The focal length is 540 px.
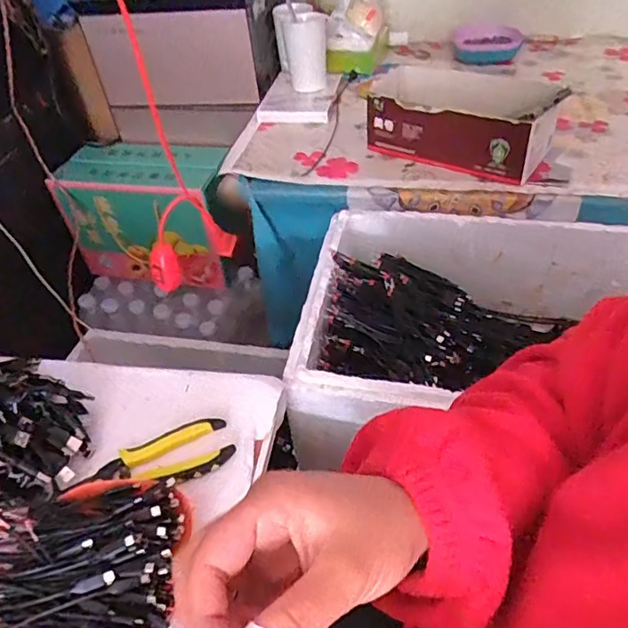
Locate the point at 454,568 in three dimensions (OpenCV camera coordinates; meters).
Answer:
(0.068, 0.123, 0.263)

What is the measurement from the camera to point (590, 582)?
0.243 m

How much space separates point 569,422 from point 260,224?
0.617 metres

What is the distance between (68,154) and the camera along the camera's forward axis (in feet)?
3.368

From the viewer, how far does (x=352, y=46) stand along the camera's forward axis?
100.9 cm

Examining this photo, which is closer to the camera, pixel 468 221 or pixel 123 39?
pixel 468 221

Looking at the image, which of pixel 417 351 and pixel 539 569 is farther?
pixel 417 351

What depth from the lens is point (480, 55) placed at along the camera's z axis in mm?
1042

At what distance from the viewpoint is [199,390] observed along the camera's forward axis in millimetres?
573

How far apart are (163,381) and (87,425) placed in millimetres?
86

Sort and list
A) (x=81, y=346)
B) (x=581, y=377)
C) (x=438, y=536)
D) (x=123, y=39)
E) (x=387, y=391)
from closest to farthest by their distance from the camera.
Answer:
(x=438, y=536) → (x=581, y=377) → (x=387, y=391) → (x=123, y=39) → (x=81, y=346)

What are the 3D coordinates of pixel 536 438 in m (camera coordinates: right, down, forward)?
(0.130, 0.072, 0.317)

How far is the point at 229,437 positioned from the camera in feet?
1.728

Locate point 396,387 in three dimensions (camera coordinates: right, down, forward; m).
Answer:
(0.087, 0.078, 0.578)

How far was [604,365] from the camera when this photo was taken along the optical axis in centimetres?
29.9

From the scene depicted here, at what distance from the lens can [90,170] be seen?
1.035 meters

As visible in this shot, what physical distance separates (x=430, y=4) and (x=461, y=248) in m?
0.640

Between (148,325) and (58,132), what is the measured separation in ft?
1.288

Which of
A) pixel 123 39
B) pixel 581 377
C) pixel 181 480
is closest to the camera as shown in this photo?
pixel 581 377

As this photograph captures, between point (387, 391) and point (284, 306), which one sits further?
point (284, 306)

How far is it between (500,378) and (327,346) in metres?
0.324

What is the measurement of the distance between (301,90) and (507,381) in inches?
31.15

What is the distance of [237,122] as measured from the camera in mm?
1031
